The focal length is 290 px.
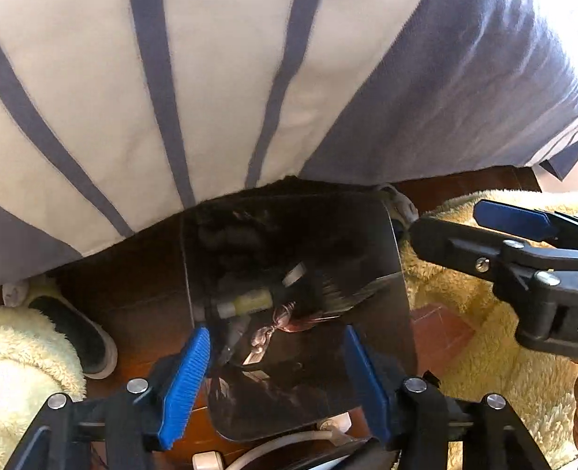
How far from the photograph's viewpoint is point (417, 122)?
17.0 cm

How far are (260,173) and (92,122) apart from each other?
132 mm

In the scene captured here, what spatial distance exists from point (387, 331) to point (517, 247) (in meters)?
0.183

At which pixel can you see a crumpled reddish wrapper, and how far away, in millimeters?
(278,325), 220 millimeters

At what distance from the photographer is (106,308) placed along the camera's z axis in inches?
14.12

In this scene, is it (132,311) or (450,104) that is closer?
(450,104)

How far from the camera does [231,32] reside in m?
0.080

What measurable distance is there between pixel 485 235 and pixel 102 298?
1.487ft

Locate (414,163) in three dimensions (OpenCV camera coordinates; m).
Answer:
(0.113, -0.066, 0.240)

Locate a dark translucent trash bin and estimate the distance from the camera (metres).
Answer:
[372, 255], 0.257 metres

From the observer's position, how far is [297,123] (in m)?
0.157

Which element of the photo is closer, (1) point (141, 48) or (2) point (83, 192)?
(1) point (141, 48)

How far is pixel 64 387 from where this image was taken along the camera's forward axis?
0.194 m

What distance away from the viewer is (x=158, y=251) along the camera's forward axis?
39.8cm

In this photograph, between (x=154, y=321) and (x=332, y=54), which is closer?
(x=332, y=54)

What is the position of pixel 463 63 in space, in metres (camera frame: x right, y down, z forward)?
(0.092, -0.092, 0.112)

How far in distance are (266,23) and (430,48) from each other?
78mm

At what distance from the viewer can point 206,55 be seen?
0.086m

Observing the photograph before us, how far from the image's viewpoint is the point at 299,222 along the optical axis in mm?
248
